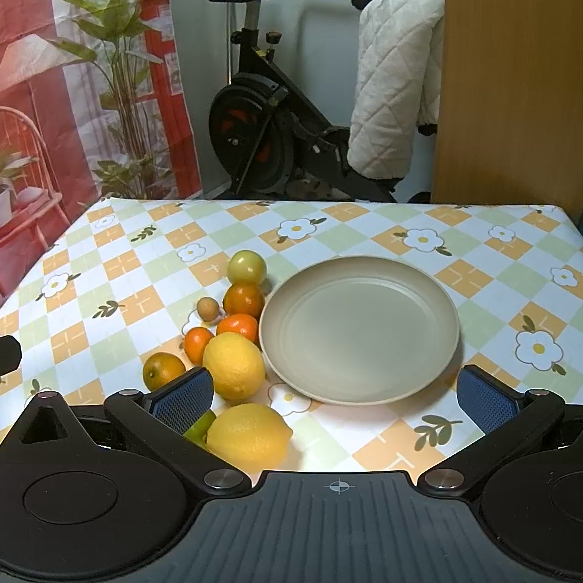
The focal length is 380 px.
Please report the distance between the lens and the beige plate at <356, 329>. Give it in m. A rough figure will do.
About 0.38 m from the camera.

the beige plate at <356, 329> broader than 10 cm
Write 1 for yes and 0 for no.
1

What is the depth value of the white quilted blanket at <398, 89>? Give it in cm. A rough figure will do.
It's roughly 74 cm from the lens.

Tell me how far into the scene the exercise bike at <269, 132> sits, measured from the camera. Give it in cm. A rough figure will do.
Roughly 126 cm.

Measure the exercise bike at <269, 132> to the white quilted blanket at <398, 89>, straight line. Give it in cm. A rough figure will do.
Best guess: 65 cm.

